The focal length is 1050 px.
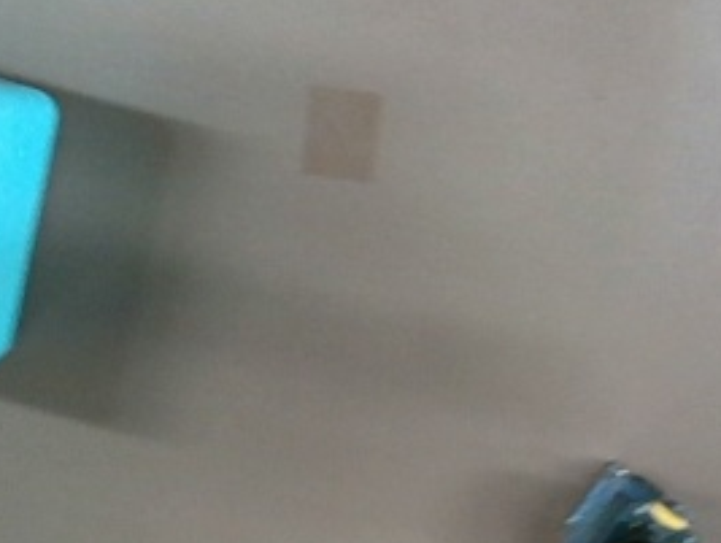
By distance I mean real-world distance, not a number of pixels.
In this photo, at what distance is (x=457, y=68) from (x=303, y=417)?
132mm

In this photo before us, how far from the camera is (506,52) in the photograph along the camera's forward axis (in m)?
0.339

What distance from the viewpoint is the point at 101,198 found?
0.370 m

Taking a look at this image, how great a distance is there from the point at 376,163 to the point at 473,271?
0.160ft

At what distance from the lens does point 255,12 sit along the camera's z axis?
35.0 centimetres

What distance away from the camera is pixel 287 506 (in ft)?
1.248

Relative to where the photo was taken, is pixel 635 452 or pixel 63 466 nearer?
pixel 635 452

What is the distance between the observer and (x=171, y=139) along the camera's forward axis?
1.188 feet

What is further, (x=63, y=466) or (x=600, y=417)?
(x=63, y=466)

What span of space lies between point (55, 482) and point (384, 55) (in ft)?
0.630

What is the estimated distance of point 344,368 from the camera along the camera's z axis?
1.206 feet

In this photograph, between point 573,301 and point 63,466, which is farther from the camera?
point 63,466

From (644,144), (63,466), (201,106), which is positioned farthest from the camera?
(63,466)

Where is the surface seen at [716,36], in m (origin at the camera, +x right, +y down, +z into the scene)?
(0.116, -0.077, 0.326)

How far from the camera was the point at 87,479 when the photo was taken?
39.0 cm

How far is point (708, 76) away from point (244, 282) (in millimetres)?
171

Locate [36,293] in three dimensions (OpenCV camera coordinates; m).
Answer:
(-0.110, 0.007, 0.380)

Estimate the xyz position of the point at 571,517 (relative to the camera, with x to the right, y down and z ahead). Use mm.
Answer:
(74, 85, 359)

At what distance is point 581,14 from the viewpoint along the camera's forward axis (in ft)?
1.090

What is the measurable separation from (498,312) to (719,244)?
0.256 feet

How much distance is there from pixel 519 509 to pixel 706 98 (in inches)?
6.13

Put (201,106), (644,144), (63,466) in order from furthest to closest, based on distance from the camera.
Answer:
(63,466), (201,106), (644,144)

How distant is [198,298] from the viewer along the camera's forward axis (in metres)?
0.371
